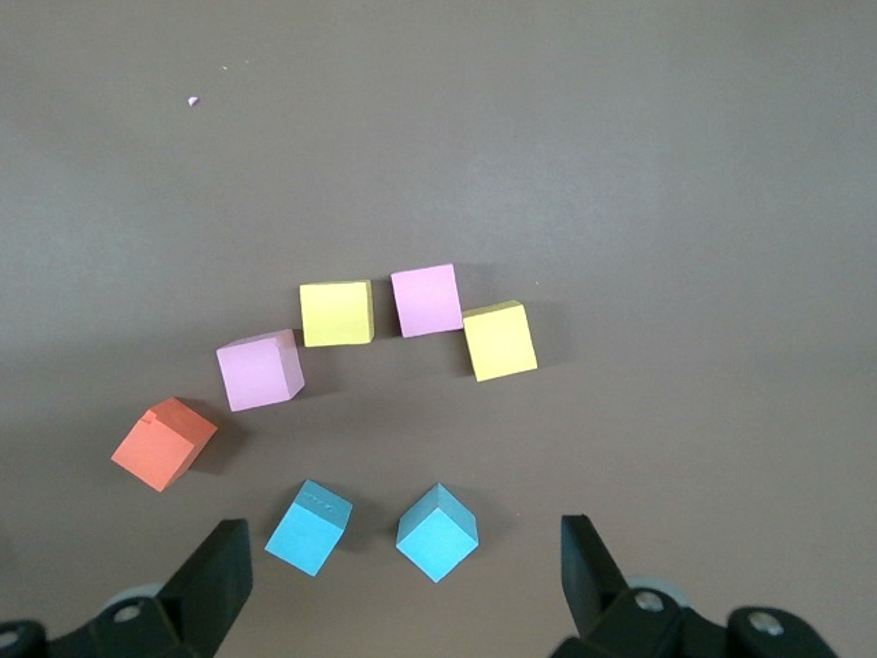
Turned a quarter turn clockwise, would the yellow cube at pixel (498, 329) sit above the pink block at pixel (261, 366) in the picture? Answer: No
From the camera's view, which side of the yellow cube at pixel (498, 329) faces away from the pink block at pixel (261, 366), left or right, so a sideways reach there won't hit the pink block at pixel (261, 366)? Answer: Right
